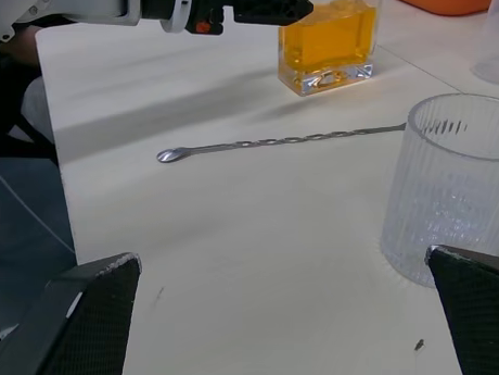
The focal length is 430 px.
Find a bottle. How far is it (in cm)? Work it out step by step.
Position in the image: (324, 50)
Edge pixels: (279, 35), (375, 35)
Size in pixels = 375 − 279 = 96 px
Real size ≈ 9.4 cm
Distance from the camera = focal length × real size ÷ size in pixels = 430 × 9.4 ÷ 96 = 42.1 cm
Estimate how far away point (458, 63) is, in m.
0.473
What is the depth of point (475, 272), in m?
0.084
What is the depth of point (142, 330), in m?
0.242
